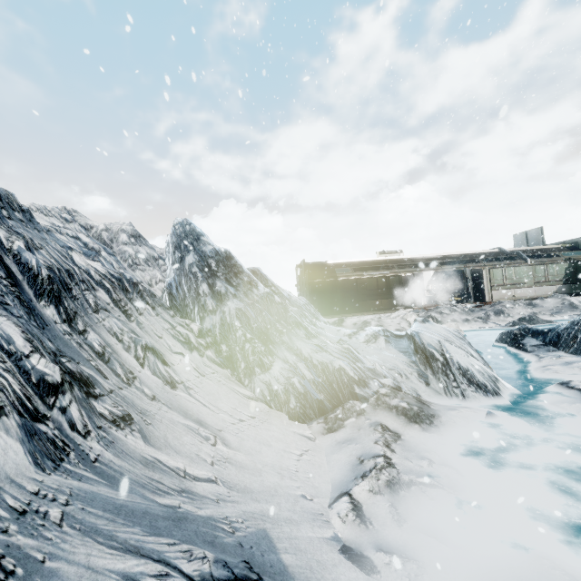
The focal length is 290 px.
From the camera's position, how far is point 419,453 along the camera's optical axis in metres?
4.15

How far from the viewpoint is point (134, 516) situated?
2.11 metres

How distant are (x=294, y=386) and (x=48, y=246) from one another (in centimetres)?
490

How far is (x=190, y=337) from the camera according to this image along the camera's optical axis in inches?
246

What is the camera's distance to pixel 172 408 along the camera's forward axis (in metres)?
4.00

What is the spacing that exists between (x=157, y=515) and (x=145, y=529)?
0.78 ft

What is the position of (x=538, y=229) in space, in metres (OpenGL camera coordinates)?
(25.73, 6.35, -30.11)

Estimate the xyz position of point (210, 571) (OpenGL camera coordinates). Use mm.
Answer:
(-530, -1852, -1915)

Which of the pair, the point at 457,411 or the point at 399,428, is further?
the point at 457,411

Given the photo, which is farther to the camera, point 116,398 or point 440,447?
point 440,447

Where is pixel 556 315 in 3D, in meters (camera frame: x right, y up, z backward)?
(16.74, -1.57, -18.31)

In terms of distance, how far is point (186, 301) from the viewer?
8.05m

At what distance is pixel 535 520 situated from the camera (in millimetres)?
3066

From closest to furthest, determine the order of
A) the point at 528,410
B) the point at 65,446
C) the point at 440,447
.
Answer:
the point at 65,446
the point at 440,447
the point at 528,410

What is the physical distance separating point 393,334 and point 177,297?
634 cm

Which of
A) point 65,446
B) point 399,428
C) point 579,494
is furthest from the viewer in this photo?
point 399,428

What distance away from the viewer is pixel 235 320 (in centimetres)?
693

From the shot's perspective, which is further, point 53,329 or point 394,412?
point 394,412

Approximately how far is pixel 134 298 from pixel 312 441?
176 inches

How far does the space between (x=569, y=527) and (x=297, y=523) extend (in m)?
2.82

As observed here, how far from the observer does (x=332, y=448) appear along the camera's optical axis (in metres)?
4.44

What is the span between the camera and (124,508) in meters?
2.13

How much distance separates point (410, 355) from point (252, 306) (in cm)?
428
